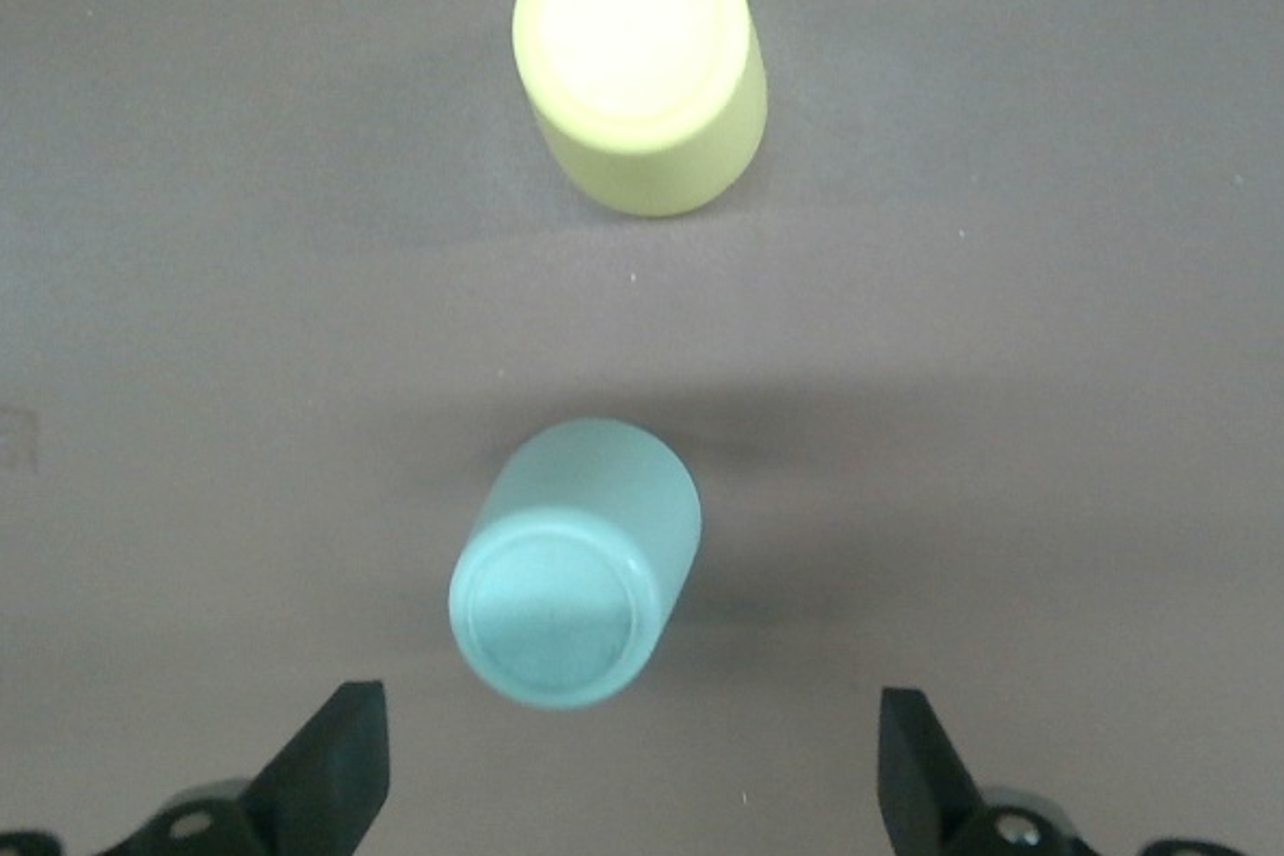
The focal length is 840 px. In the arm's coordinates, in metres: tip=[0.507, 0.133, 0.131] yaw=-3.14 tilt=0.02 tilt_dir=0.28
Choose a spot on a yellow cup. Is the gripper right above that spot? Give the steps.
Yellow cup: pixel (636, 44)
Spot straight below the gripper: (657, 610)
Gap right in the picture ≈ -0.003 m
Gap up in the picture ≈ 0.140 m
Picture right, in the arm's axes = (cos(yaw), sin(yaw)) = (cos(-3.14), sin(-3.14)) = (-1.000, -0.002)
Picture up, in the arm's axes = (-sin(yaw), cos(yaw)) = (0.002, -1.000)
Move = gap right · picture right + gap up · picture up = -0.003 · (-1.000, -0.002) + 0.140 · (0.002, -1.000) = (0.003, -0.140) m
New position = tip + move = (0.507, 0.133) + (0.003, -0.140) = (0.510, -0.007) m
Distance to move = √(0.003² + (-0.140)²) = 0.140 m
Lined up (within 0.02 m)? 0.140 ≥ 0.02, so no
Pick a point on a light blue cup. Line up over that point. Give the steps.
Light blue cup: pixel (569, 578)
Spot straight below the gripper: (657, 610)
Gap right in the picture ≈ -0.022 m
Gap up in the picture ≈ 0.010 m
Picture right, in the arm's axes = (cos(yaw), sin(yaw)) = (cos(-3.14), sin(-3.14)) = (-1.000, -0.002)
Picture up, in the arm's axes = (-sin(yaw), cos(yaw)) = (0.002, -1.000)
Move = gap right · picture right + gap up · picture up = -0.022 · (-1.000, -0.002) + 0.010 · (0.002, -1.000) = (0.022, -0.010) m
New position = tip + move = (0.507, 0.133) + (0.022, -0.010) = (0.529, 0.123) m
Distance to move = √(0.022² + (-0.010)²) = 0.024 m
Lined up to begin with (within 0.02 m)? 0.024 ≥ 0.02, so no
